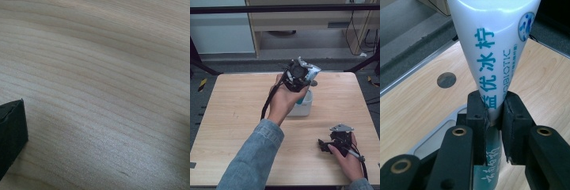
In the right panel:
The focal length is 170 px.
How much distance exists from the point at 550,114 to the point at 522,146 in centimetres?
30.6

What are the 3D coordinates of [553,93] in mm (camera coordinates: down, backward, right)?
(-4, -379, 174)

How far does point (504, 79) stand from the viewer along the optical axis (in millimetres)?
80

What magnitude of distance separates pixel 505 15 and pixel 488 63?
0.066 feet

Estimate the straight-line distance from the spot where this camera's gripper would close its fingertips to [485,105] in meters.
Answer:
0.02

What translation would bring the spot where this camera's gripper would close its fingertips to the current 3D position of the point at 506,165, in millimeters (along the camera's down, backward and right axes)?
(121, -200, 49)

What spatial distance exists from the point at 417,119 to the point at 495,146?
0.31m

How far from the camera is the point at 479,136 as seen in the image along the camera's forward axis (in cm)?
7.9

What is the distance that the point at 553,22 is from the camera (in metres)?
1.29

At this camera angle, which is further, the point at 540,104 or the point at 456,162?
the point at 540,104

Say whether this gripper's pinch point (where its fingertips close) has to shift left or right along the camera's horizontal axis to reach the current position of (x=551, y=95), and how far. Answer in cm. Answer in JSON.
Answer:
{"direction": "right", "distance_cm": 15.9}

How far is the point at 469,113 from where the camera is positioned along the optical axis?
81mm

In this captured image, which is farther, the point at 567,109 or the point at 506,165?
the point at 567,109

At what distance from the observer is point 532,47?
1.502 ft

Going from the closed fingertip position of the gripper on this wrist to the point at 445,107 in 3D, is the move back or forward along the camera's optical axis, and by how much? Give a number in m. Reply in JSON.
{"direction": "forward", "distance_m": 0.278}

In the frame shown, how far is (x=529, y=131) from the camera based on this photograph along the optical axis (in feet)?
0.26

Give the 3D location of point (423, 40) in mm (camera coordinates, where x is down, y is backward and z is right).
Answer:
(-465, -1468, -444)

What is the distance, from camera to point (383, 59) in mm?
1382

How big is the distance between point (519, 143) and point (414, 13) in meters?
1.90

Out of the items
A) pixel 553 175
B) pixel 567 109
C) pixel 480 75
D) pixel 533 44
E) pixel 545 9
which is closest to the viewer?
pixel 553 175

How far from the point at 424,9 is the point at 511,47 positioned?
1.91m

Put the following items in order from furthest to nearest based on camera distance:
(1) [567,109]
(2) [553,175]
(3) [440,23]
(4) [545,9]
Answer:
(3) [440,23], (4) [545,9], (1) [567,109], (2) [553,175]

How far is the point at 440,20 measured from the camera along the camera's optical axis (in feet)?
5.19

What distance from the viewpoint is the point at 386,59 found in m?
1.38

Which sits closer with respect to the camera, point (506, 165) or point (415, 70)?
point (506, 165)

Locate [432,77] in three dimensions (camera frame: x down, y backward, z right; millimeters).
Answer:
(-46, -442, -111)
